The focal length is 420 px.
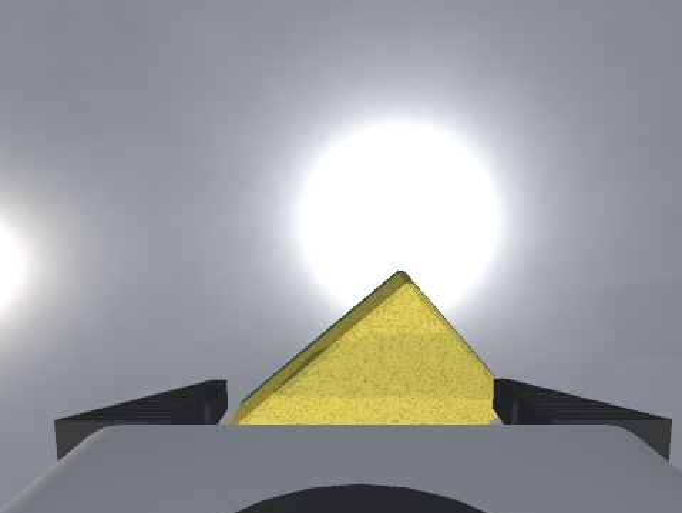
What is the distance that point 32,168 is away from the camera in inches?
8.07

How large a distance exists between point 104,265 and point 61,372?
61 millimetres

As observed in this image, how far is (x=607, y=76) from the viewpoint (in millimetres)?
190

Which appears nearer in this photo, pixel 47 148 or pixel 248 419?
pixel 248 419

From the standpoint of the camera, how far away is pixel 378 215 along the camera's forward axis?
202mm

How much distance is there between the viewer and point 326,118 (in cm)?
19.7

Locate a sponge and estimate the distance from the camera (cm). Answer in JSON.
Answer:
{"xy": [379, 369], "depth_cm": 17.4}

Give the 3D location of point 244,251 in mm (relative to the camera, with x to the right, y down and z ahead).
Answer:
(-47, -2, 206)

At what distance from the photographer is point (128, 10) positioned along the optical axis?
0.637 feet

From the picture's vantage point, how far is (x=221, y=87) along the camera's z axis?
197mm

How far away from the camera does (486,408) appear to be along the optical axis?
174 millimetres

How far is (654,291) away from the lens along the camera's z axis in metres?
0.202

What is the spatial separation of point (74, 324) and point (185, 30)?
0.150m

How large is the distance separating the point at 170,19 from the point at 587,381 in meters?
0.263

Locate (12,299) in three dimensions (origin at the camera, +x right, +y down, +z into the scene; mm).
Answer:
(-162, 22, 214)

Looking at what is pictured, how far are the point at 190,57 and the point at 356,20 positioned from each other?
0.077 meters
